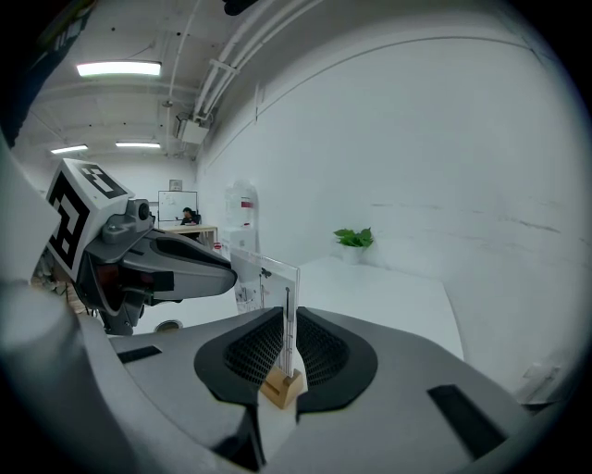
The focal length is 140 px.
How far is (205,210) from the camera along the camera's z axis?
3.137 metres

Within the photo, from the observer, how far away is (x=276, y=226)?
1157 mm

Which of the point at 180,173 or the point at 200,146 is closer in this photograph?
the point at 200,146

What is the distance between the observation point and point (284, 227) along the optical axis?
3.555ft

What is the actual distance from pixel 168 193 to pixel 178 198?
0.321 meters

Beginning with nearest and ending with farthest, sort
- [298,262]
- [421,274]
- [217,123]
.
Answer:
1. [421,274]
2. [298,262]
3. [217,123]

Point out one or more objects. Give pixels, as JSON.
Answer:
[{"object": "card", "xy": [263, 277]}]

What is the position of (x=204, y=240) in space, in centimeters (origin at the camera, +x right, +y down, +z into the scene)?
(-229.5, 10.1, 325.1)

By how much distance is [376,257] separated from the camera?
61.7cm

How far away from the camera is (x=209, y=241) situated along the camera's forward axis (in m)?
2.885

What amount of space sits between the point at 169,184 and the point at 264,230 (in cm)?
501.8

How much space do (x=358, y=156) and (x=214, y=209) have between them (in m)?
2.708

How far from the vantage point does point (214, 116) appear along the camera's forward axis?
8.043 ft

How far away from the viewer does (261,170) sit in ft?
4.164

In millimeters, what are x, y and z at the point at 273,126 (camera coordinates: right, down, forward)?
(-194, -1022, 1101)

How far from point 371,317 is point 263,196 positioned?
4.002 feet

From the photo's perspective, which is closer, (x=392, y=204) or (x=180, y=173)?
(x=392, y=204)

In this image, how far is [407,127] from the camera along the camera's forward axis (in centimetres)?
43.3
